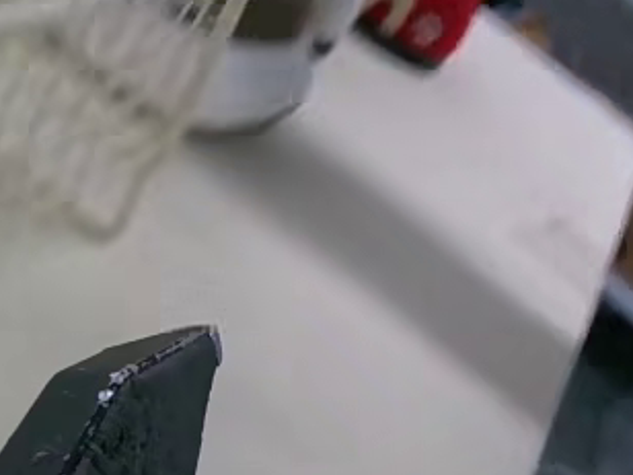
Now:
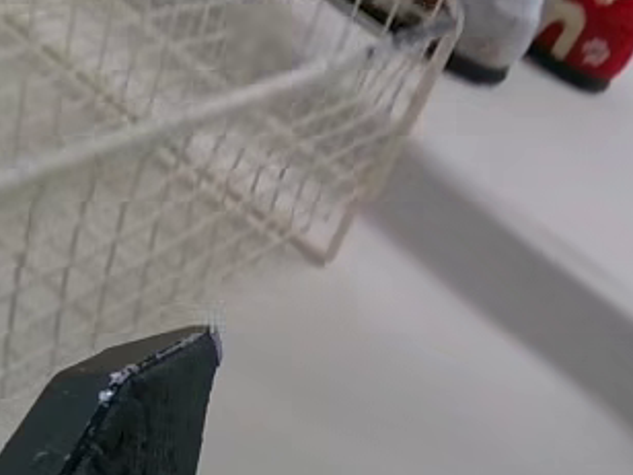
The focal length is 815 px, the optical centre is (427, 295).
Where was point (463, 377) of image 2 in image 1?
[263, 367]
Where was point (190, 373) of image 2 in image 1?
on the gripper
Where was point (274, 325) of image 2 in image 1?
[37, 309]
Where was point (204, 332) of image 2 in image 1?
on the gripper
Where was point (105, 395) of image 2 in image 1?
on the gripper
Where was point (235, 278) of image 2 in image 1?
out of view
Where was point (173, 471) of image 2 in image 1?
on the gripper
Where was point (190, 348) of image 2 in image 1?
on the gripper
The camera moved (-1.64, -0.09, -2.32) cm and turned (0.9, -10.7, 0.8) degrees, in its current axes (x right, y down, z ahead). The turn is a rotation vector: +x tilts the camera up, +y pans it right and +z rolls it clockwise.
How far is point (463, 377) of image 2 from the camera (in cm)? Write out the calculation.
In image 1: (263, 367)
Lens distortion: small
With the camera's turn undone = (263, 367) rotated by (-0.9, 10.7, -0.8) degrees = (418, 380)
Shift in x = 418 - 463 = -45 px
Pixels from centre = 418 - 427 = -9 px
Depth = (focal length × move right - pixels from centre × move ahead) / shift = (815 × (-1.64) - (-9) × (-2.32)) / (-45) = (-1336.6 - 20.88) / (-45) = -1357.48 / (-45) = 30.2 cm
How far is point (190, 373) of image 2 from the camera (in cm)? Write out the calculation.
In image 1: it moves with the camera, so can't triangulate
Depth ≈ 8.9 cm
